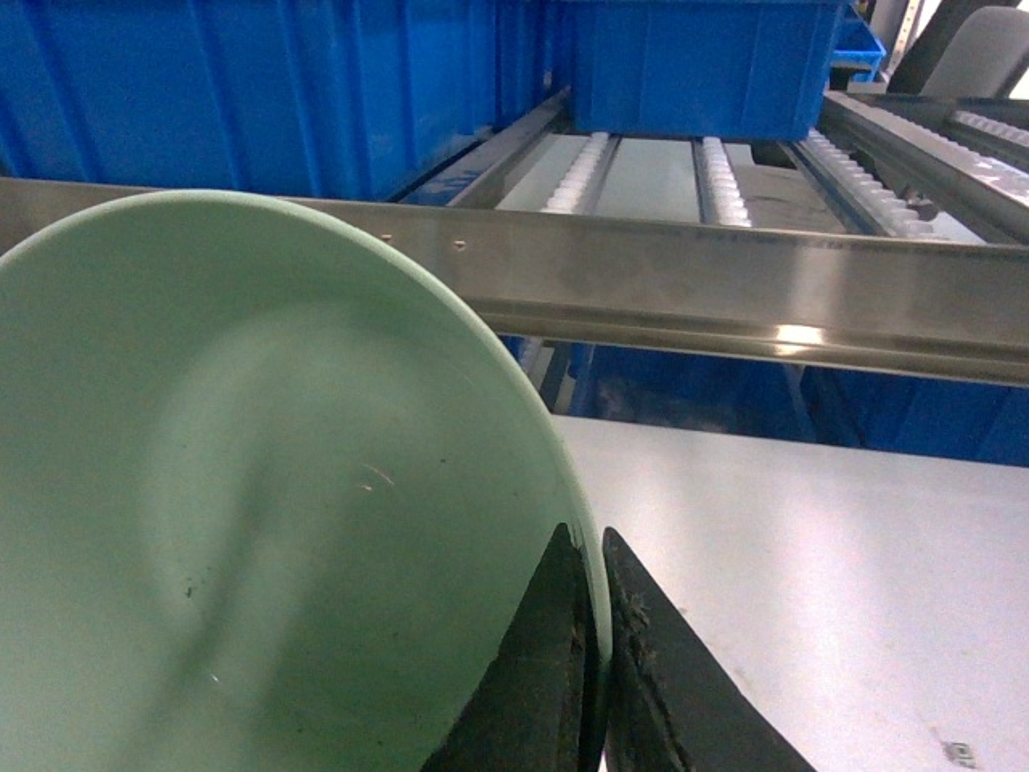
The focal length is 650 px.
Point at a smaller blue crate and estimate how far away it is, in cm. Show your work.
Location: (733, 76)
Edges: (574, 69), (828, 69)
Span in pixels = 828 - 574 = 254 px
True span: about 32.2 cm
Distance from the camera = focal length * true span / span in pixels = 650 * 32.2 / 254 = 82.4 cm
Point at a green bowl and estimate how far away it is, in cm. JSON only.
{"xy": [286, 481], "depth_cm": 13.7}
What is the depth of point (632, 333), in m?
0.51
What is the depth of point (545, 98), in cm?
101.5
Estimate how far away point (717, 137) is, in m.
0.88
